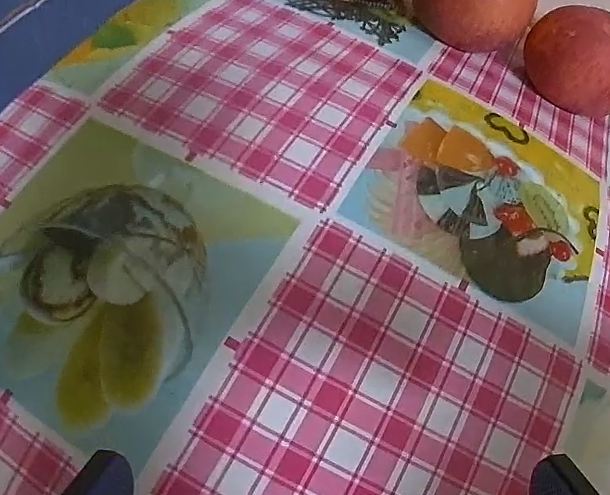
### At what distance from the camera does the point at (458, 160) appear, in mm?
The z-distance from the camera to the point at (458, 160) is 212 millimeters.

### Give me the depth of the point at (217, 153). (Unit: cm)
From where the picture was taken, the point at (217, 153) is about 19.7 centimeters away.

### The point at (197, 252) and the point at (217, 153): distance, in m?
The point at (197, 252) and the point at (217, 153) sit about 0.047 meters from each other.

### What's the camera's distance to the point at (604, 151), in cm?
Along the camera's viewing axis, the point at (604, 151) is 25.2 centimeters out.

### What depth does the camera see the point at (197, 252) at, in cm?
The range from the camera to the point at (197, 252) is 17.4 centimeters.

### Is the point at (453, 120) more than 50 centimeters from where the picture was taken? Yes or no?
No.

